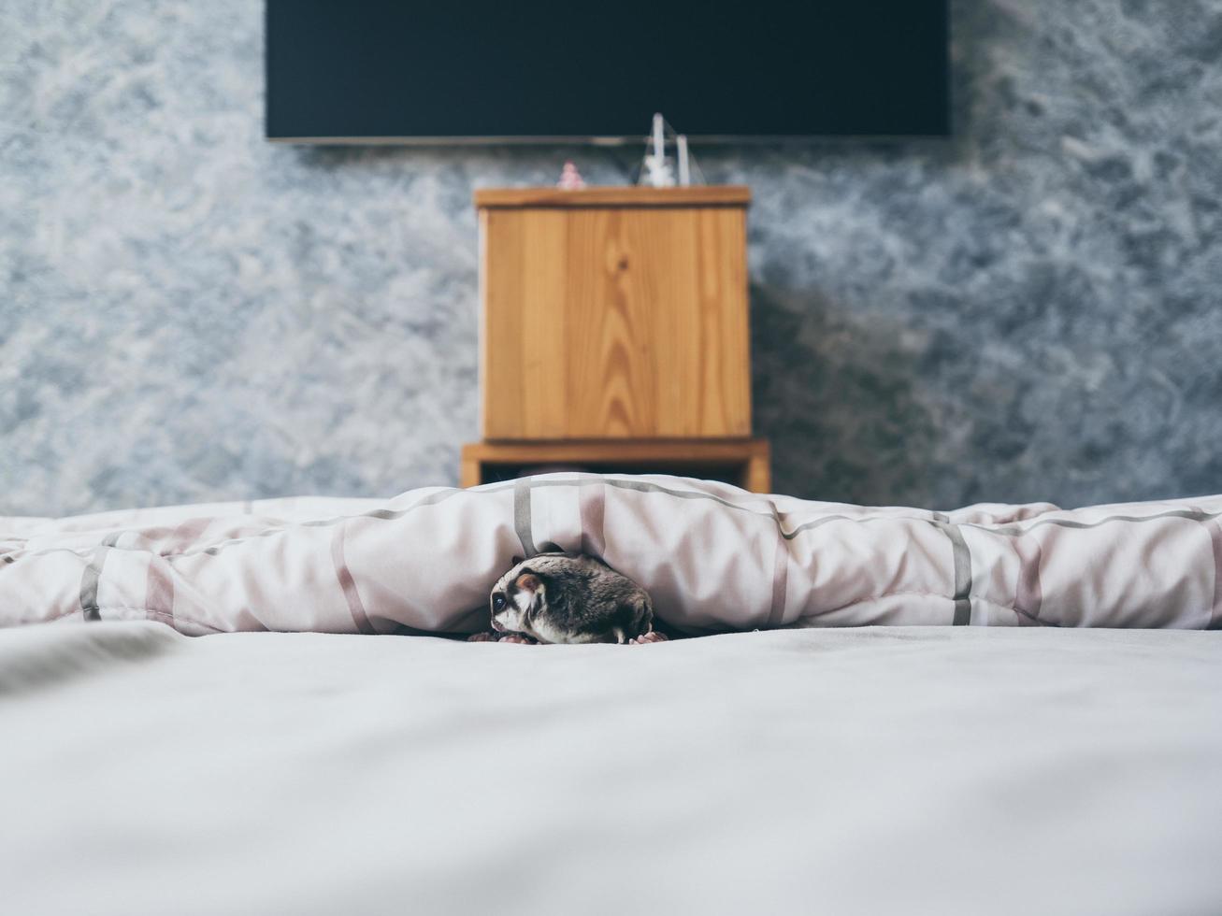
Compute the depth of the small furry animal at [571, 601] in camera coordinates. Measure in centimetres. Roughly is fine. Maybe 80cm.
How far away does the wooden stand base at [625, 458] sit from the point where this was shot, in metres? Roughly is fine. Close to 1.47m.
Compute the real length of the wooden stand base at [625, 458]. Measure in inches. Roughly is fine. Maybe 15in.
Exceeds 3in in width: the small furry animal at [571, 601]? No
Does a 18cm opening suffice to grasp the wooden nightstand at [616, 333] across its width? No
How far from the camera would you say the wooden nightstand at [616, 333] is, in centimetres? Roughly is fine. Approximately 147cm.
